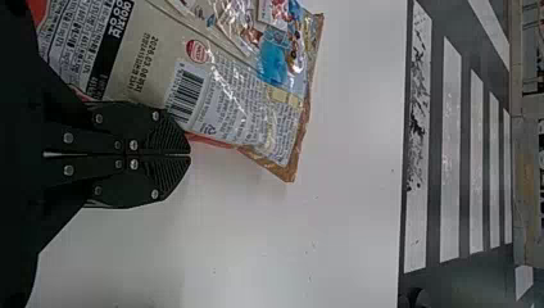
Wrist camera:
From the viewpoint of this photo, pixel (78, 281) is 17 cm away.
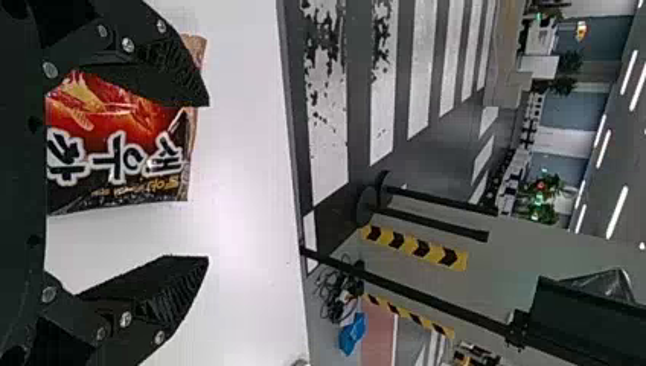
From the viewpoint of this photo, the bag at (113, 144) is 29 cm away.
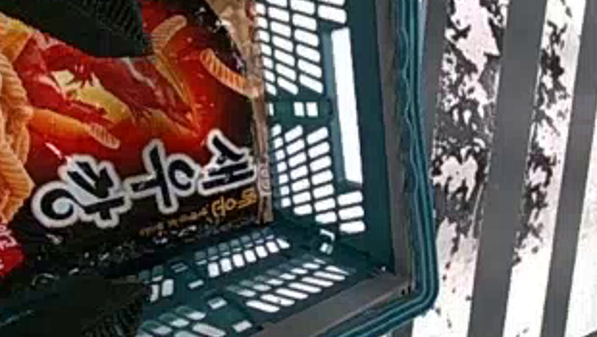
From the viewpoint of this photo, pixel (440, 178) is 165 cm away.
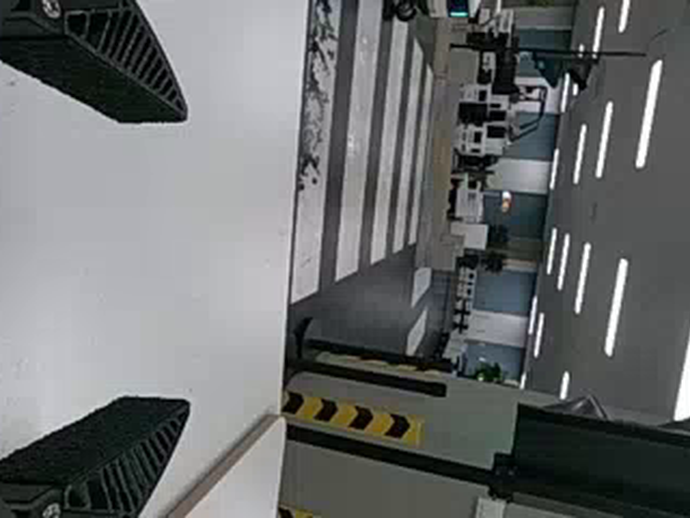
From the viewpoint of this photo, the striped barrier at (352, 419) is 237 cm away.
